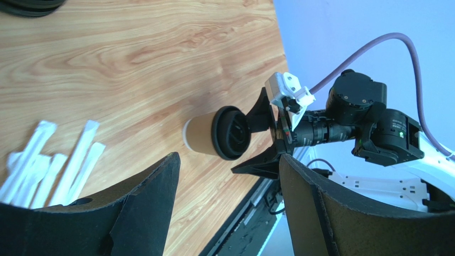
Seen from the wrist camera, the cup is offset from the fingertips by two centimetres to the left.
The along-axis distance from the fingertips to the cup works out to fourteen centimetres.
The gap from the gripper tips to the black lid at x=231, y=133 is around twenty-two centimetres.
